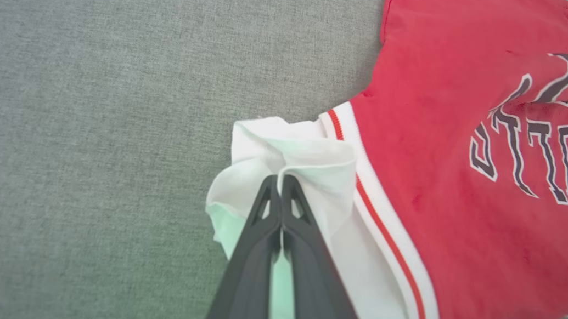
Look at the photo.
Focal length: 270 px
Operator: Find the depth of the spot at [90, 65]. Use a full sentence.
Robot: From the lens, the spot at [90, 65] is about 13.4cm away.
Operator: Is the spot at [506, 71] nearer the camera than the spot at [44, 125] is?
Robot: No.
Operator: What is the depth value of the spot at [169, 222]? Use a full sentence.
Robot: Along the camera's viewing axis, the spot at [169, 222] is 12.5cm out.
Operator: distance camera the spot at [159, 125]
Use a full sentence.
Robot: The spot at [159, 125] sits 13.3cm from the camera.
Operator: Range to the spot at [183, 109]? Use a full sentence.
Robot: The camera is separated from the spot at [183, 109] by 13.8cm.
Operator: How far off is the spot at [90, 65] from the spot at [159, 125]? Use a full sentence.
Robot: A string stretched from the spot at [159, 125] to the spot at [90, 65] would measure 4.8cm.
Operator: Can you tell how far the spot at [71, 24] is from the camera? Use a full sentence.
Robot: The depth of the spot at [71, 24] is 13.8cm.
